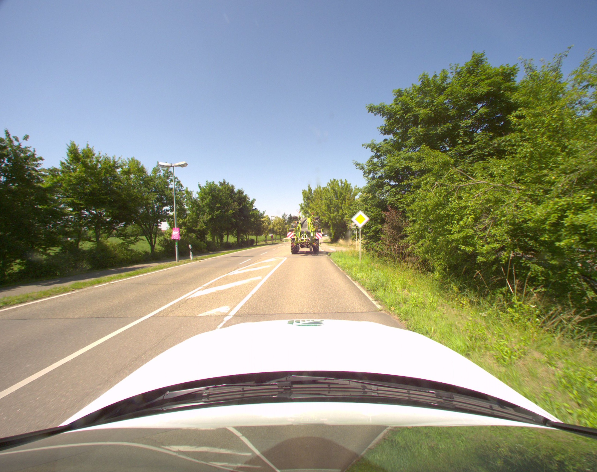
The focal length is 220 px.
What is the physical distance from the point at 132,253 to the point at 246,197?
2285cm

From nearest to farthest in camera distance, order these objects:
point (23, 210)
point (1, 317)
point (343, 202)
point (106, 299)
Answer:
point (1, 317) < point (106, 299) < point (23, 210) < point (343, 202)

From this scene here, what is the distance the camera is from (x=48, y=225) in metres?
12.6

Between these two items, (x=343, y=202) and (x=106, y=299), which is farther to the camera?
(x=343, y=202)

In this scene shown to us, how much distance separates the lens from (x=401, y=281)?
6677 millimetres

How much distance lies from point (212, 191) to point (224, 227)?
762 centimetres

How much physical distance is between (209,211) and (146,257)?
1377 cm

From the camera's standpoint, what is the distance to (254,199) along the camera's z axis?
4643 centimetres

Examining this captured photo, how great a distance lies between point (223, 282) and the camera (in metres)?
7.48

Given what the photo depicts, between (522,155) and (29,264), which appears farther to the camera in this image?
(29,264)

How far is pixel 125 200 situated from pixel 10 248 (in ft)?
23.4

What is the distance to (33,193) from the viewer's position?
10.8m

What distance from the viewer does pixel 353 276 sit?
302 inches

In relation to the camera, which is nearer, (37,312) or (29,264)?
(37,312)

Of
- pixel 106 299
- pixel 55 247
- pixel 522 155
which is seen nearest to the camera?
pixel 522 155

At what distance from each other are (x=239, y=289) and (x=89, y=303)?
3478mm

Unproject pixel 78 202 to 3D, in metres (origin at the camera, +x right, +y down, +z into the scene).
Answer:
(-14.77, -2.12, 14.71)

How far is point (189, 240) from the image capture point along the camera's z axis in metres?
25.8

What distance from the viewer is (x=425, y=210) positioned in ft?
15.0

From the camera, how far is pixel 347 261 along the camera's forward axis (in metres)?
11.9

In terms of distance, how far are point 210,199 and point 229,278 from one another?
24.9m

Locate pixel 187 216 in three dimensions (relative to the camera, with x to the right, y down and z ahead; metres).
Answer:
(-14.24, -2.19, 27.70)

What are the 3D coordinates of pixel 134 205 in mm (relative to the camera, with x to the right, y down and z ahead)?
(-12695, -2148, 16856)
